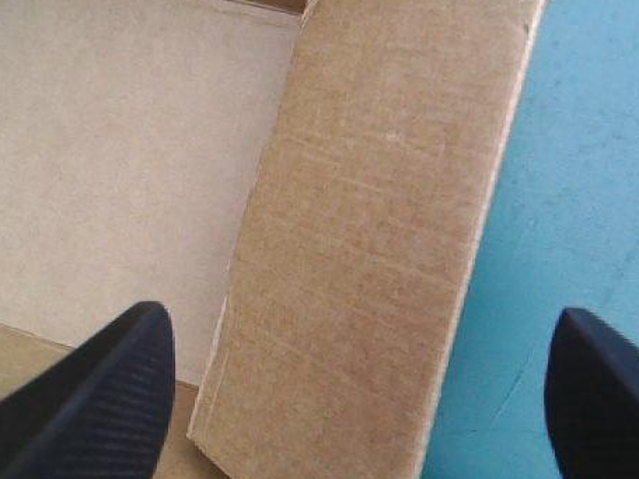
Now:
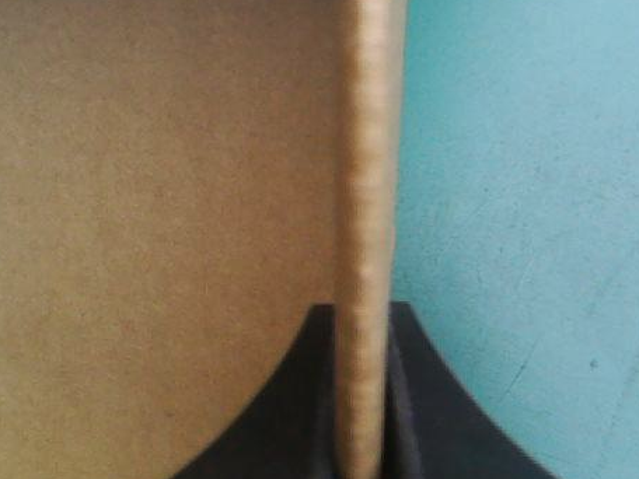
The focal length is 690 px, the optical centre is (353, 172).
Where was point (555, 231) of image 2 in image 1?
[557, 189]
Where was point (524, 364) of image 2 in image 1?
[518, 373]
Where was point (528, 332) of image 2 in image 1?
[523, 330]
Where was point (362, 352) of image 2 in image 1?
moved
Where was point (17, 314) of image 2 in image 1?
out of view
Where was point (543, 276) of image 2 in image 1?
[541, 253]
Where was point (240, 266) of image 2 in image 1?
out of view
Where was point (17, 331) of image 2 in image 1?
out of view
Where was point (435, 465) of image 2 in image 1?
on the gripper
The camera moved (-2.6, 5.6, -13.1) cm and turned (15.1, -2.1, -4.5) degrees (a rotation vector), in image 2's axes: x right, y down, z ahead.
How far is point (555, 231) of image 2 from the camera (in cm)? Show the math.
In image 1: (557, 189)
Lens distortion: small
With the camera's turn undone = (557, 189) rotated by (-15.1, 2.1, 4.5) degrees = (586, 396)
Parallax in y = 396 − 231 = 165 px
Pixels from centre = 396 − 172 = 224 px
Depth = (focal length × move down − pixels from centre × move ahead) ÷ parallax = (690 × 5.6 − 224 × (-13.1)) ÷ 165 = (3864 − (-2934.4)) ÷ 165 = 6798.4 ÷ 165 = 41.2 cm
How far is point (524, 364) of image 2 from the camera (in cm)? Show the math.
In image 1: (518, 373)
Lens distortion: small
With the camera's turn undone = (518, 373) rotated by (-15.1, 2.1, 4.5) degrees = (542, 611)
Parallax in y = 611 − 364 = 247 px
Pixels from centre = 611 − 172 = 439 px
Depth = (focal length × move down − pixels from centre × move ahead) ÷ parallax = (690 × 5.6 − 439 × (-13.1)) ÷ 247 = (3864 − (-5750.9)) ÷ 247 = 9614.9 ÷ 247 = 38.9 cm
